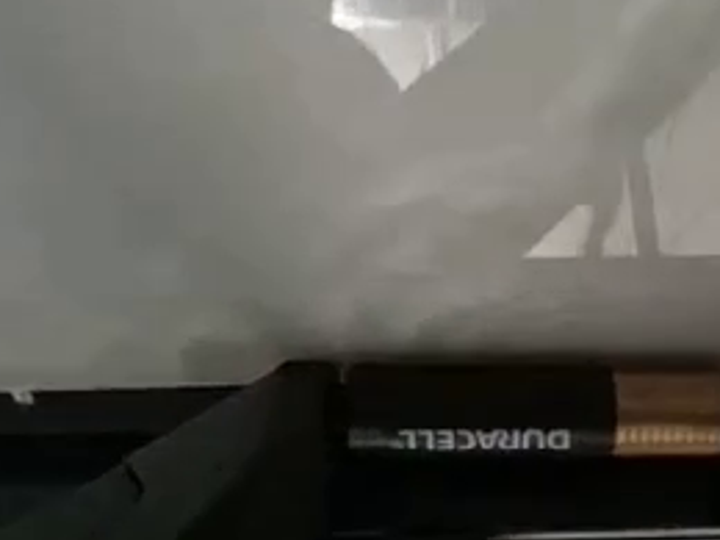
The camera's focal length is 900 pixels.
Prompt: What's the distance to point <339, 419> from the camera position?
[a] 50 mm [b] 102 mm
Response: [b] 102 mm

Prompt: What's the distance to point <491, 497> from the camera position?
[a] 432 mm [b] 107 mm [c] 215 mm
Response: [b] 107 mm

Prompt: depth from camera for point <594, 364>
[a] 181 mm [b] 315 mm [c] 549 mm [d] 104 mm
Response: [d] 104 mm

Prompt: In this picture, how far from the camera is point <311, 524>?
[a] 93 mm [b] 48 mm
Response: [a] 93 mm

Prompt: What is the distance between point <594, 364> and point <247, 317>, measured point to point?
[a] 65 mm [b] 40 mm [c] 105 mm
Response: [b] 40 mm

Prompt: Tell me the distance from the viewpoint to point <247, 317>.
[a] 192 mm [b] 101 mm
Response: [b] 101 mm

